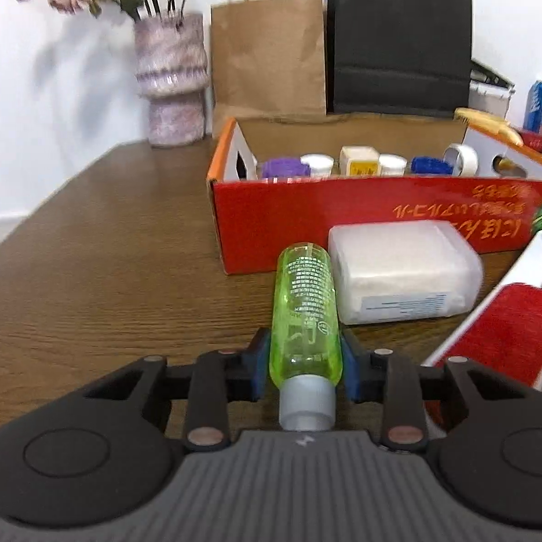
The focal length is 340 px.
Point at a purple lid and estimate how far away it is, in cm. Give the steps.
Position in the image: (276, 167)
Endpoints: (262, 168), (309, 166)
Span in pixels = √((309 - 262)² + (168 - 166)²) = 47 px
Real span ≈ 5.2 cm
Distance = focal length × real span / span in pixels = 340 × 5.2 / 47 = 37.6 cm
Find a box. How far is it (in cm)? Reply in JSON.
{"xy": [261, 217], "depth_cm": 21.1}
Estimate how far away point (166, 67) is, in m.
0.467
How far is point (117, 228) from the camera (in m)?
0.302
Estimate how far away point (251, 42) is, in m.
0.518
